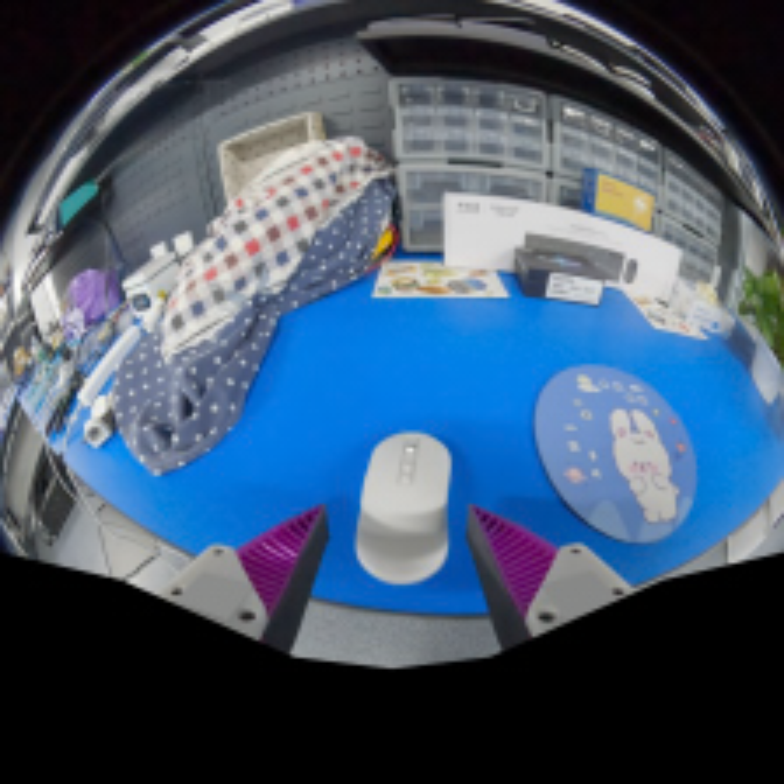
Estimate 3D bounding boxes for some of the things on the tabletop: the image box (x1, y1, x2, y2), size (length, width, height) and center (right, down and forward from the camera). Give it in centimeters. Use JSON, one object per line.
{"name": "white computer mouse", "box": [357, 434, 452, 584], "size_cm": [11.1, 5.9, 2.8], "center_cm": [1.0, 8.1, 20.7]}

